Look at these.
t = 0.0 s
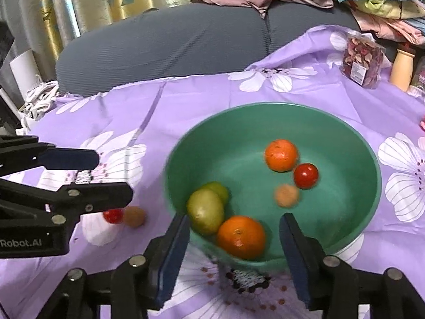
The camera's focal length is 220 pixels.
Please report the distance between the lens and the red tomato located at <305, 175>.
0.240 metres.
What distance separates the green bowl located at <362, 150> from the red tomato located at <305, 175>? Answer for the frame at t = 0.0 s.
0.070 metres.
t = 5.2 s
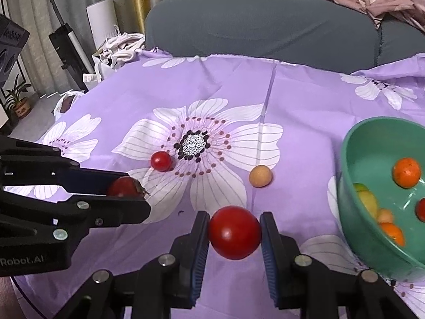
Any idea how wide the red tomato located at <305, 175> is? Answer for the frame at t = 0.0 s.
0.030 metres.
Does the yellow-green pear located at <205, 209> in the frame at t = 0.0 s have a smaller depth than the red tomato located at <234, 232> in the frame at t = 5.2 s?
No.
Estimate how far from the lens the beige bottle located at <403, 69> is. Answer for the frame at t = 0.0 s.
0.456 metres.
